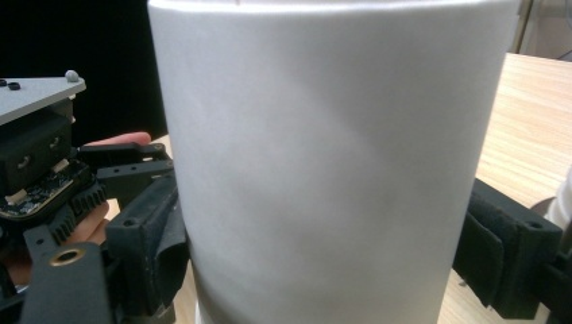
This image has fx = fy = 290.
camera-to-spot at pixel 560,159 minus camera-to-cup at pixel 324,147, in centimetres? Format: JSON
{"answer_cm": 21.0}
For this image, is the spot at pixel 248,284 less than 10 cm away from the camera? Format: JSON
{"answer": true}
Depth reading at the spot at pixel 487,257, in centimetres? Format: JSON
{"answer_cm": 7.0}
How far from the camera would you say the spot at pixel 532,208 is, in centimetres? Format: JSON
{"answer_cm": 21.7}
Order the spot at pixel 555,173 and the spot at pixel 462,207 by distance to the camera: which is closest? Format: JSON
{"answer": "spot at pixel 462,207"}
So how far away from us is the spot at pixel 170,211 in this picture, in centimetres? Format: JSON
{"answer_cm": 7.6}
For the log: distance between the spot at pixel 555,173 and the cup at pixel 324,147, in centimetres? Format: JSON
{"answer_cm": 29.9}
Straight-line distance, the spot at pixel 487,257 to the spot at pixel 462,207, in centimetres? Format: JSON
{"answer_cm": 2.0}
